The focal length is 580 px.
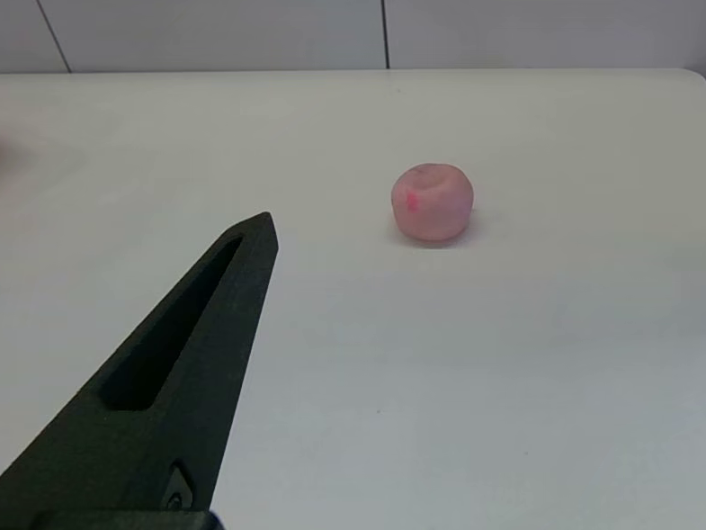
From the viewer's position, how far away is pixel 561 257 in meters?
0.40

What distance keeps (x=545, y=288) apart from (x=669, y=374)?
97 millimetres

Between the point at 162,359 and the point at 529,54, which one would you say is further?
the point at 529,54

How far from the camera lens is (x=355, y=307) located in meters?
0.39

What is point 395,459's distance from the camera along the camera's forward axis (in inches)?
11.78

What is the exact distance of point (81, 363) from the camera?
384 millimetres

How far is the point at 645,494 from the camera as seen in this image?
263 millimetres

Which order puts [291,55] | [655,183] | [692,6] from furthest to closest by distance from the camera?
[291,55] > [692,6] > [655,183]

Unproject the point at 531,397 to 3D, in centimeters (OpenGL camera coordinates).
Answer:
(10.0, -7.4, -31.4)

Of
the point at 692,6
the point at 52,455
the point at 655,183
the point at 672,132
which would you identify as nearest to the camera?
the point at 52,455

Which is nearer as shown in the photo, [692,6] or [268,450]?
[268,450]

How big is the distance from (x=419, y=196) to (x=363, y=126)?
0.22 meters

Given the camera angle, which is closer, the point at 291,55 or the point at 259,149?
the point at 259,149

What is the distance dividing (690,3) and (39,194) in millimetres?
676

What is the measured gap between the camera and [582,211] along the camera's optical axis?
17.28 inches

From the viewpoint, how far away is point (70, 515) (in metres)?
0.07

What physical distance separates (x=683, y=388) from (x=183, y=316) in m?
0.30

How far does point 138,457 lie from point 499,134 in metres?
0.53

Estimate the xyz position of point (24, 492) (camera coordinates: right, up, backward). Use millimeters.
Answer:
(-37, -26, -73)

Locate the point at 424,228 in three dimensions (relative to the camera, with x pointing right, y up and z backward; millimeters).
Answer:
(52, 26, -412)

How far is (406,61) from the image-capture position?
2.237 ft

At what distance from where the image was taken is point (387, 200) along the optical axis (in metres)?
0.48

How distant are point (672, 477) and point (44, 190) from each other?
54.3cm
